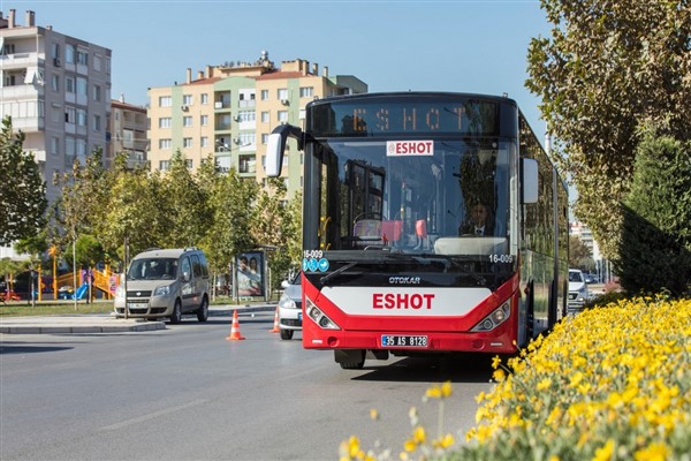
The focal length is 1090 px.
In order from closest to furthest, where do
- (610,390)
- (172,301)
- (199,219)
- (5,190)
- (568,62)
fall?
(610,390)
(568,62)
(172,301)
(5,190)
(199,219)

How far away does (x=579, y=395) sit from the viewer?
514cm

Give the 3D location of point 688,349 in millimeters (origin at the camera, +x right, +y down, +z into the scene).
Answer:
(2056, 715, 6512)

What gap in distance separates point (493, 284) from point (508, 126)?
78.0 inches

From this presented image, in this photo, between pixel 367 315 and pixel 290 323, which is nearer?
pixel 367 315

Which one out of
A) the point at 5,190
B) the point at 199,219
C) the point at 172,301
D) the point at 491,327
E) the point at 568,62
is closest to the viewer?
the point at 491,327

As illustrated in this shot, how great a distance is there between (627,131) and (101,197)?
40976 mm

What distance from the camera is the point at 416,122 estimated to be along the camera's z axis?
43.7 ft

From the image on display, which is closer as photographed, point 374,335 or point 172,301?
point 374,335

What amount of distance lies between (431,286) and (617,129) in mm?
10517

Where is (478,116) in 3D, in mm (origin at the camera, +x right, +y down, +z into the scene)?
(1632, -1391, 13312)

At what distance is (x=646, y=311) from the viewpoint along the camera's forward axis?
13.1 meters

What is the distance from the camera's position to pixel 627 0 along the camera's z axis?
21172mm

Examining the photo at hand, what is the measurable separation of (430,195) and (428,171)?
12.8 inches

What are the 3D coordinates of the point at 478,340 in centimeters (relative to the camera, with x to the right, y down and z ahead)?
(157, 130, 1279)

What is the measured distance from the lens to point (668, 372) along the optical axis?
5324 mm

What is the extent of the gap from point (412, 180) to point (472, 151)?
2.72ft

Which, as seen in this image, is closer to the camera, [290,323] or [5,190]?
[290,323]

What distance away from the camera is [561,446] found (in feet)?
11.5

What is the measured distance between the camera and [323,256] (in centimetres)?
1323

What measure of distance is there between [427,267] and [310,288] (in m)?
1.49

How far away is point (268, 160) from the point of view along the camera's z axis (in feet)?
40.3

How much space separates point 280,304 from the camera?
22.6 meters
